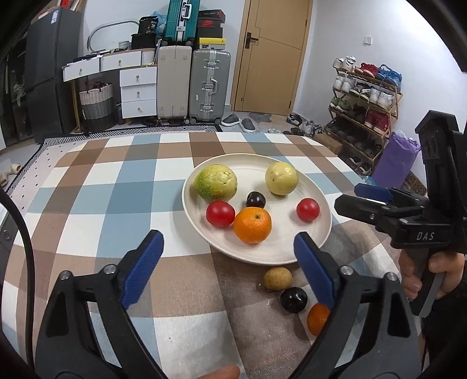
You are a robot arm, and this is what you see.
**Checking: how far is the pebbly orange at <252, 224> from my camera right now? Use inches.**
approximately 6.8 in

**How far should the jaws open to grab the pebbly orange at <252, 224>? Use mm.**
approximately 39 mm

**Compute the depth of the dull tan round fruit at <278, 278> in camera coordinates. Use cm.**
approximately 14.0 cm

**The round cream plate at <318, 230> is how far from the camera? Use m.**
approximately 0.203 m

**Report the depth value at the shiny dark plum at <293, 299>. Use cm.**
approximately 12.5 cm

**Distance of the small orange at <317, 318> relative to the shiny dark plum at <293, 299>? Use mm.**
approximately 30 mm

